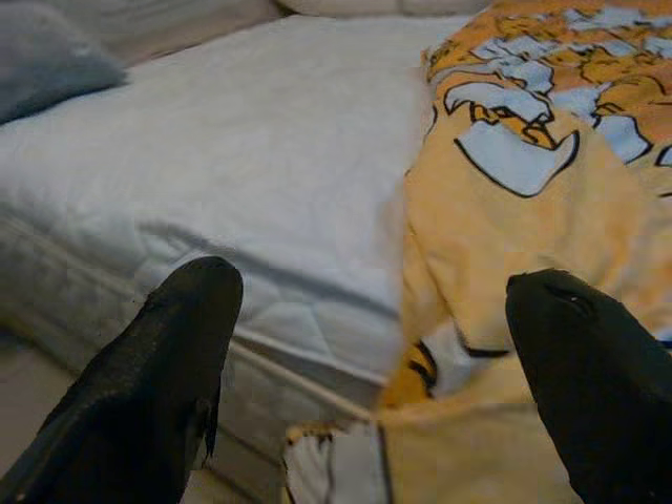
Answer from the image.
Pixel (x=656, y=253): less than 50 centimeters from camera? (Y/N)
Y
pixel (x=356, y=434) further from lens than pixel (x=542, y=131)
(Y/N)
N
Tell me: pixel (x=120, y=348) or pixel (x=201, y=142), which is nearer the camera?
Pixel (x=120, y=348)
